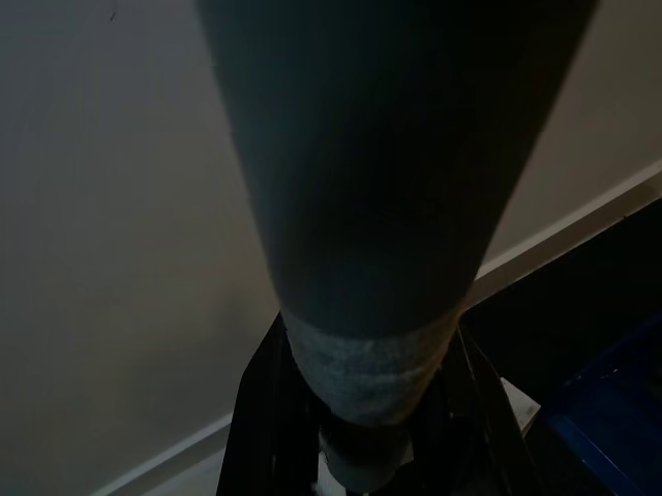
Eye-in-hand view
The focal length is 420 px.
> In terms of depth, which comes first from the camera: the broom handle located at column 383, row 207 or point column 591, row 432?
The broom handle located at column 383, row 207
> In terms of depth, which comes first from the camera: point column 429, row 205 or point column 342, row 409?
Point column 429, row 205
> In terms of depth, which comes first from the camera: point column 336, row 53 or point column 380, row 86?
Point column 380, row 86
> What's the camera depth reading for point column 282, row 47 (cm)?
Roughly 7.7 cm
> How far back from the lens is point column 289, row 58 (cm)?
Roughly 7.5 cm
